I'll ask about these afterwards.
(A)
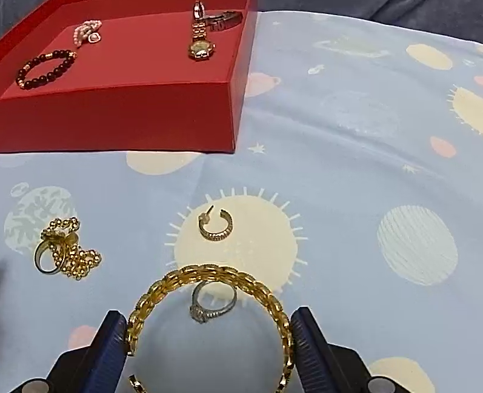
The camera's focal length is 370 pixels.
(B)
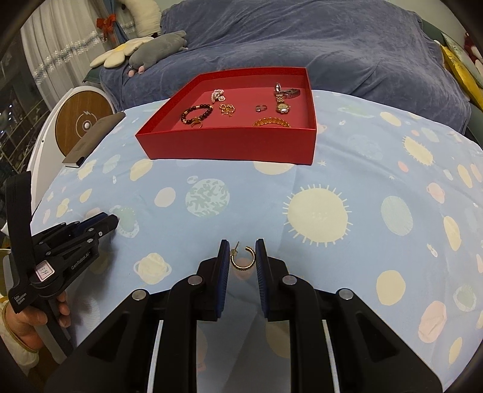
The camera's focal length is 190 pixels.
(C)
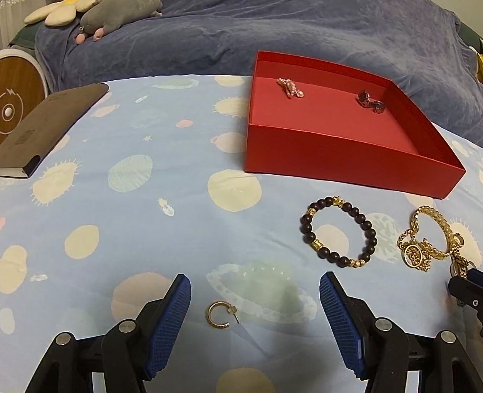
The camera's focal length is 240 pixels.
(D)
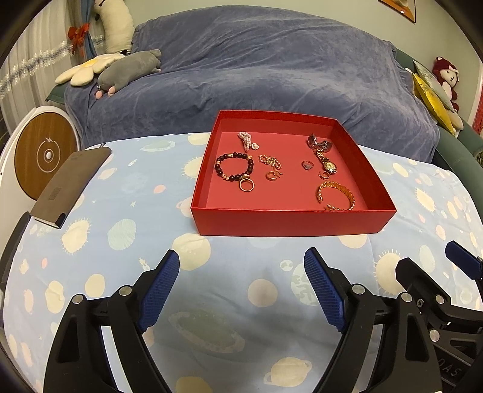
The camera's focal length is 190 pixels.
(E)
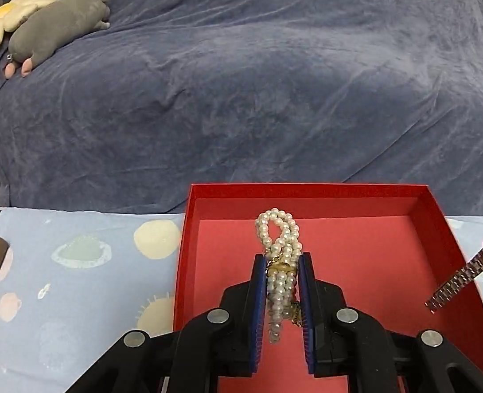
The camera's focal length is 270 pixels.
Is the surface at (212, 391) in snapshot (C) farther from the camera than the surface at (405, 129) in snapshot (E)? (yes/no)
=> no
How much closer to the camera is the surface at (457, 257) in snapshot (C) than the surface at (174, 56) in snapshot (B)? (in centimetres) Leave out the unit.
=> 65.3
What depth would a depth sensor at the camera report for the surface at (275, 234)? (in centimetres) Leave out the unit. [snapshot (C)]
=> 17.2
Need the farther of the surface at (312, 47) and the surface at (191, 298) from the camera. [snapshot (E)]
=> surface at (312, 47)
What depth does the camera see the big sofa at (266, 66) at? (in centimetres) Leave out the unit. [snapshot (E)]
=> 57.8
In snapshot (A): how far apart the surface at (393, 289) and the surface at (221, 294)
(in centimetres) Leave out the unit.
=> 8.1
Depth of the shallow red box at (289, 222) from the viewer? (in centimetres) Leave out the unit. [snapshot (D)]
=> 18.6
